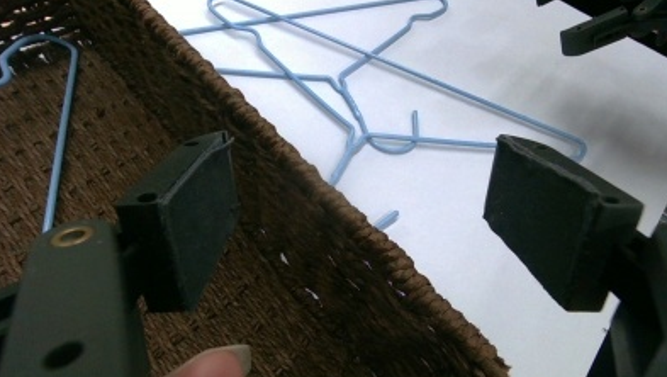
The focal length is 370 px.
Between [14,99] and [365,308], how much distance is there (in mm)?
303

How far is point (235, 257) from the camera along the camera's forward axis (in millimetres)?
239

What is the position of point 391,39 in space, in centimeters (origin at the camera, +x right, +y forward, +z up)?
(6.2, 39.4, 15.9)

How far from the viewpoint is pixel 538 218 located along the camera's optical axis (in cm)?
8.9

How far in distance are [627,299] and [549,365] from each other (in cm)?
20.8

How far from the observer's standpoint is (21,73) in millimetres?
293

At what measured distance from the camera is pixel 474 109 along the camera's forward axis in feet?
1.175

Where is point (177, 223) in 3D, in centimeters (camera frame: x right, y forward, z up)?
(-3.2, 7.6, -0.7)

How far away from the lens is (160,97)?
0.251 m

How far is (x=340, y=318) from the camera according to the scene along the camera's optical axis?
0.204m

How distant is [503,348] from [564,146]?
0.216 metres

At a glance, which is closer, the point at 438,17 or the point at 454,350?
the point at 454,350

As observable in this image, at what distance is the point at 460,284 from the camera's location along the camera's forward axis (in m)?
0.257

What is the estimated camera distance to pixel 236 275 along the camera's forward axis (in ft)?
0.764

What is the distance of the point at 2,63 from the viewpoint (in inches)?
10.31

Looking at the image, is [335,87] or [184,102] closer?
[184,102]

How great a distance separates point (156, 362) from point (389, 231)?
16.7 centimetres

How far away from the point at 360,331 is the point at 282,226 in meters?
0.068

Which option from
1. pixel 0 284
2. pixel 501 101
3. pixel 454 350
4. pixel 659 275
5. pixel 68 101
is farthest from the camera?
pixel 501 101

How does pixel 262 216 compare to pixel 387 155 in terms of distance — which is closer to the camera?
pixel 262 216

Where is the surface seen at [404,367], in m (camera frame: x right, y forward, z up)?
(0.033, 0.168, -0.083)

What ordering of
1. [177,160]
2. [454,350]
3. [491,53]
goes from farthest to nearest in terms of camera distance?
[491,53], [454,350], [177,160]

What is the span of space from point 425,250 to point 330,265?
0.389 ft
